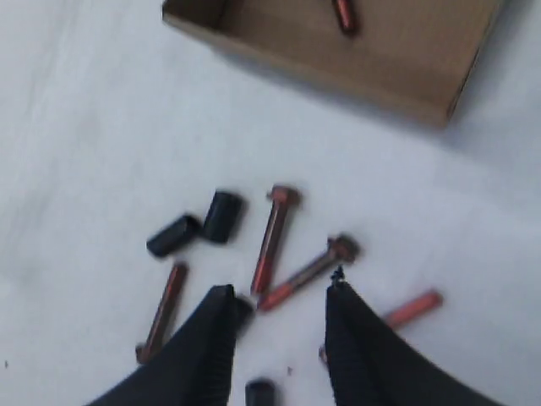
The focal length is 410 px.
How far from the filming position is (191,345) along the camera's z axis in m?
0.085

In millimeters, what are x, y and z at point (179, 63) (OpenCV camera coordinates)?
(-55, -70, 241)

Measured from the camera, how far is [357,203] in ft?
0.670

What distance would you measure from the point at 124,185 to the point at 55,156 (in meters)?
0.060

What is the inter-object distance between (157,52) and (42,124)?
0.101m

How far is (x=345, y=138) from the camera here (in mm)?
205

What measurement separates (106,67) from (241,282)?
0.513 ft

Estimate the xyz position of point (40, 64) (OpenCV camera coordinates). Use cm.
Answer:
(-15.7, -8.0, 28.1)

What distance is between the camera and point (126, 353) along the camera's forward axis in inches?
10.38

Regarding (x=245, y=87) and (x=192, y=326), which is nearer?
(x=192, y=326)

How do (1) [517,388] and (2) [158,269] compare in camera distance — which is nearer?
(1) [517,388]

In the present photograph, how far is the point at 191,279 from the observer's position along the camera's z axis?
0.242 m

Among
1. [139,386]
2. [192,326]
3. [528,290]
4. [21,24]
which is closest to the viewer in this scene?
[139,386]

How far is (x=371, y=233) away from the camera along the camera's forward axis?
0.662 feet

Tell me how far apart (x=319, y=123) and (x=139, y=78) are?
11.7cm

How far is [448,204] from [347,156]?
51 millimetres

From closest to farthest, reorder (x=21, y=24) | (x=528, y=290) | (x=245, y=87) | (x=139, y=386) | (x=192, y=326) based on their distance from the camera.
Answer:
(x=139, y=386) < (x=192, y=326) < (x=528, y=290) < (x=245, y=87) < (x=21, y=24)

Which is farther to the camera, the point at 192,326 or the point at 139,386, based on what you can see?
the point at 192,326

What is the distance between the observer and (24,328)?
0.973 feet

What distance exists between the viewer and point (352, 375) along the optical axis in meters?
0.083

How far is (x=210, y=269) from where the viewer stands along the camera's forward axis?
0.778 ft

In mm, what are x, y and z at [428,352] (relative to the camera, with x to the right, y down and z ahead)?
(71, 77, 194)
